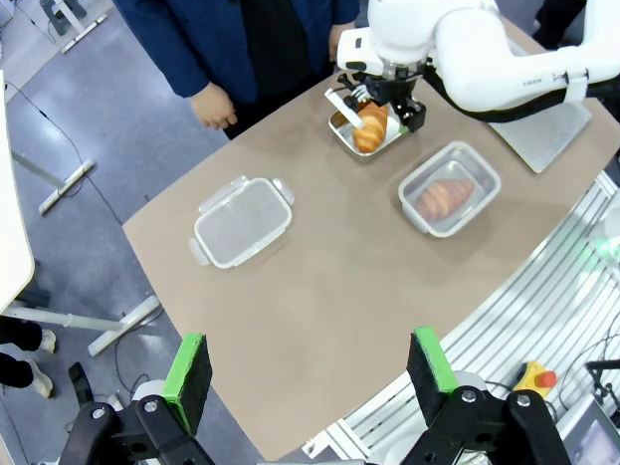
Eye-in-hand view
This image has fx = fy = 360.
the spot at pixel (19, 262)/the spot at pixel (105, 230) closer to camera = the spot at pixel (19, 262)
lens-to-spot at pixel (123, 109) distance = 2.013 meters
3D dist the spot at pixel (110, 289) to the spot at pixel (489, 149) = 1.786 meters
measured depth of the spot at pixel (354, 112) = 0.533 meters
